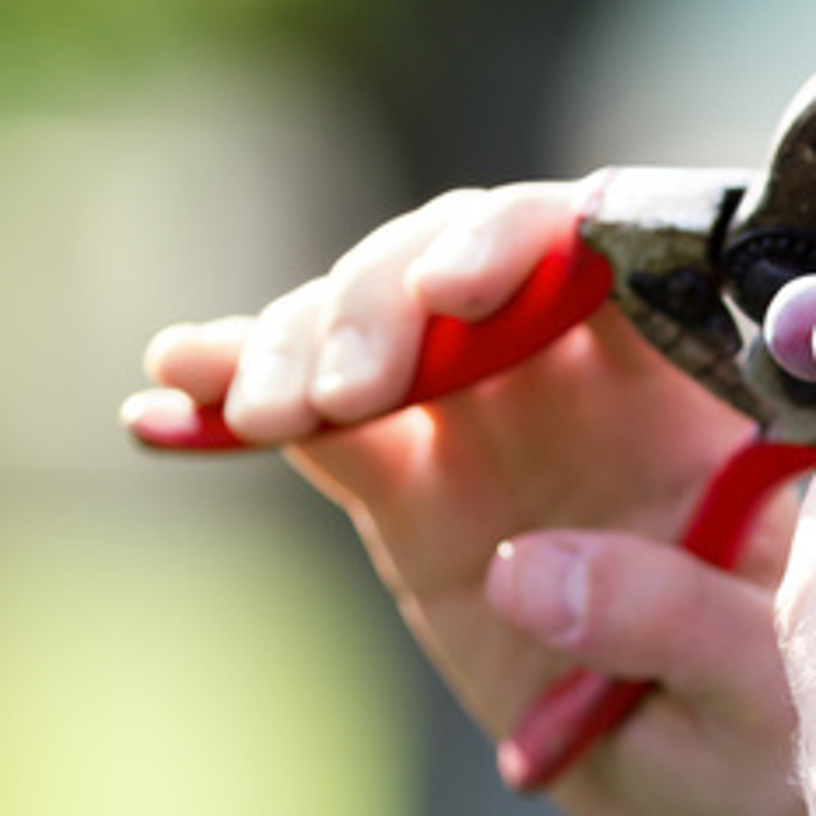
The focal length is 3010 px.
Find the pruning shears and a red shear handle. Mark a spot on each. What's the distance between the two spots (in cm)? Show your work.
Pruning shears: at (681, 316), depth ≈ 52.3 cm
Red shear handle: at (464, 341), depth ≈ 56.6 cm
Offset across the image ≈ 4.0 cm
Depth offset = 56.6 − 52.3 = 4.3 cm
Total distance = √(offset across the image² + depth offset²) = √(4.0² + 4.3²) = 5.9 cm
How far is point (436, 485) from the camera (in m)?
0.630
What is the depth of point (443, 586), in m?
0.645
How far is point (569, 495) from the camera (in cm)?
63.8
